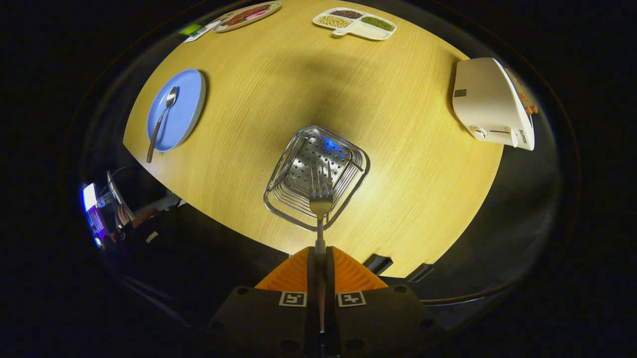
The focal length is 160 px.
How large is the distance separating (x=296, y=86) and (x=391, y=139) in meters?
0.17

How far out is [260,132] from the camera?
0.22 m

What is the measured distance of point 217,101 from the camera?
8.25 inches

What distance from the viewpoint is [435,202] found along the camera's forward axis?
0.25 metres

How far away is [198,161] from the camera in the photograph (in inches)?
9.57

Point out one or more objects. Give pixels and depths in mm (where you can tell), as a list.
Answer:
- metal fork [321,201]: 164 mm
- spoon [160,122]
- wire cutlery holder [348,186]
- blue plate [186,107]
- white appliance [490,107]
- lit screen [90,196]

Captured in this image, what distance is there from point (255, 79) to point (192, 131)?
0.17m

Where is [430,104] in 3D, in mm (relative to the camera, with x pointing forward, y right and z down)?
(196, 180, -155)

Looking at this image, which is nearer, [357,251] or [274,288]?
[274,288]

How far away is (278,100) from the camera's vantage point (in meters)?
0.21

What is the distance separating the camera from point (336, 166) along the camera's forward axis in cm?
22.7

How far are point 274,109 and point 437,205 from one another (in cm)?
33.9

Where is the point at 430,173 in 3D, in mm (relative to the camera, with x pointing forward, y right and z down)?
(233, 183, -23)

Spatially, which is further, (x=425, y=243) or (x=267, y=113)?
(x=425, y=243)

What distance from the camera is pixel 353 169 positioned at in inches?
8.99

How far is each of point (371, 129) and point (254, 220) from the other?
25.8 cm

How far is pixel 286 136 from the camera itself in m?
0.22

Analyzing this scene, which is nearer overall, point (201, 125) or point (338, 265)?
point (338, 265)
